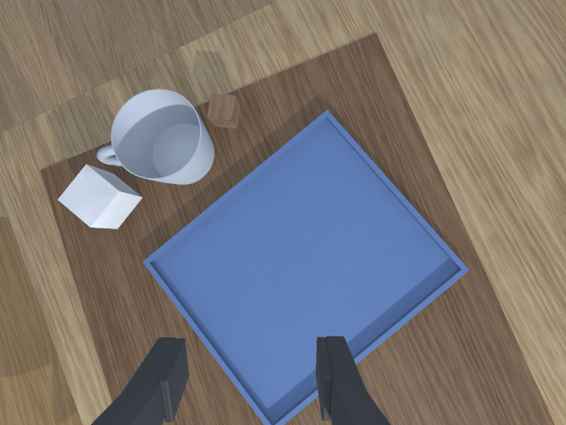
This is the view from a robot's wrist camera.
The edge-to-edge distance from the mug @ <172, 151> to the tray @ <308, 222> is 3.4 centimetres.
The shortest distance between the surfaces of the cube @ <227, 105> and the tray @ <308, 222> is 5.5 centimetres.
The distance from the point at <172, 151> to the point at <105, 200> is 9.2 centimetres.
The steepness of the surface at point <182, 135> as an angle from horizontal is 0°.
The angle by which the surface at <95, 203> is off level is 0°.
